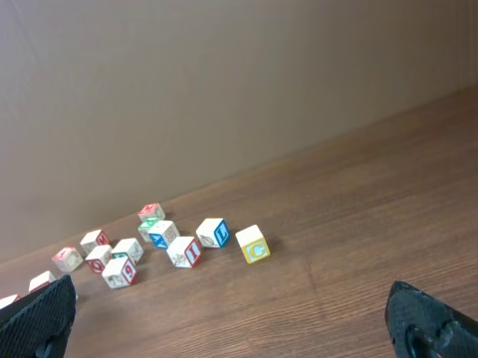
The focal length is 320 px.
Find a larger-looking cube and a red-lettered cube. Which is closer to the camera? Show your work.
Larger-looking cube: at (250, 238), depth ~ 38.7 cm
Red-lettered cube: at (100, 257), depth ~ 48.5 cm
Depths: 38.7 < 48.5
Closer: larger-looking cube
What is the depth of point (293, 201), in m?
0.481
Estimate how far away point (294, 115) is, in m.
0.605
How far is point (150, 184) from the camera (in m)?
0.638
